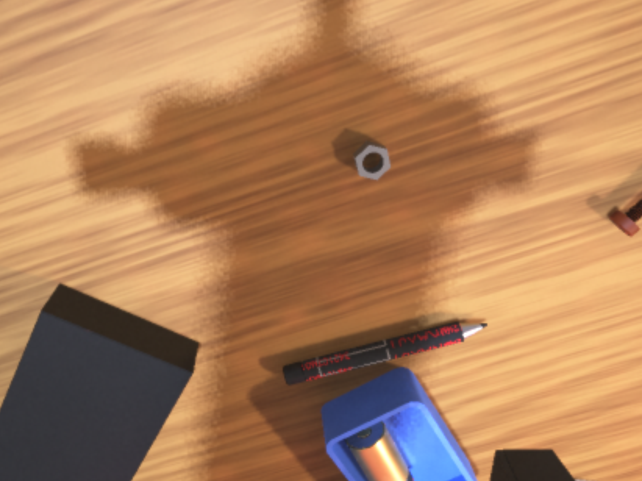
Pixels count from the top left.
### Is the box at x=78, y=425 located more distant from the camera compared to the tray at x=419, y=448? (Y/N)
N

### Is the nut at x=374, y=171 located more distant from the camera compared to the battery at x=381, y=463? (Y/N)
N

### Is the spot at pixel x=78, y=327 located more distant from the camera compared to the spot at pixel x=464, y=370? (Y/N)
N

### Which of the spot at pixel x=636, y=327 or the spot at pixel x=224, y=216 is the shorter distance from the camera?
The spot at pixel x=224, y=216

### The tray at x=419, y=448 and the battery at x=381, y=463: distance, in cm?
4.2 cm

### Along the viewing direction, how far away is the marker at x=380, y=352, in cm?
33.6 cm

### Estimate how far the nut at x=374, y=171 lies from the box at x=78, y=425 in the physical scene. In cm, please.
21.4 cm

